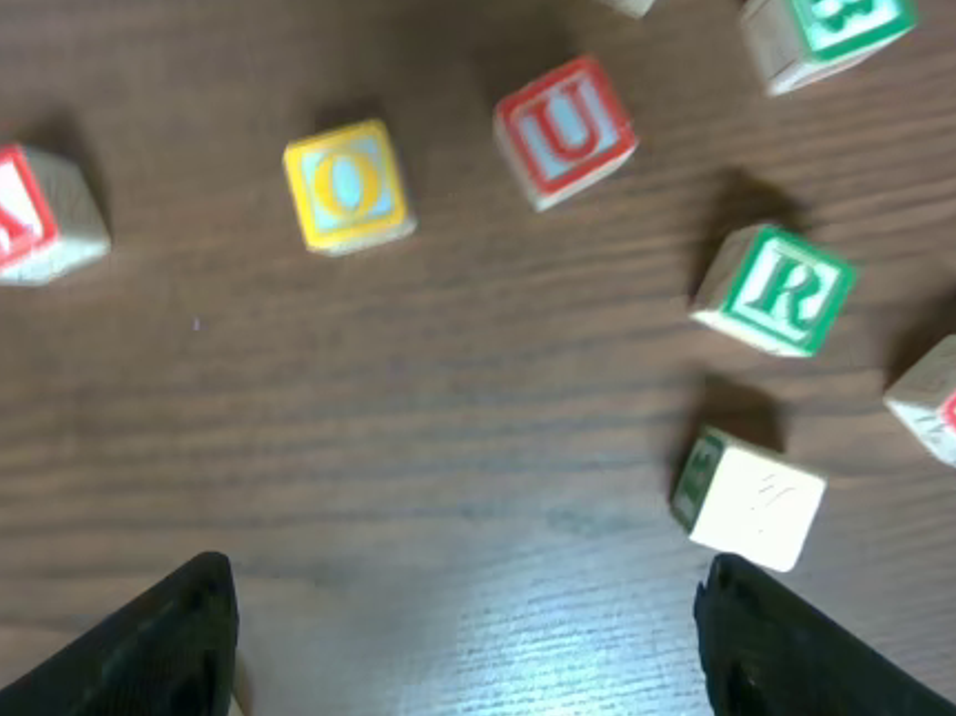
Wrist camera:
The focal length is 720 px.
Question: Moving from the yellow-faced cube at (340, 162) to the green-lettered cube at (828, 9), does the horizontal pixel coordinate increase?
Answer: yes

Question: If this photo were rotated 90 degrees counterclockwise, would the green-lettered cube at (828, 9) be above or below the yellow-faced cube at (340, 162)?
Answer: above

Question: If this picture were rotated 90 degrees counterclockwise, which of the yellow-faced cube at (340, 162) or the green-lettered cube at (828, 9) would be further left?
Answer: the green-lettered cube

Question: Turn the image upside down: which of the green-lettered cube at (828, 9) or the yellow-faced cube at (340, 162) would now appear lower?
Answer: the green-lettered cube

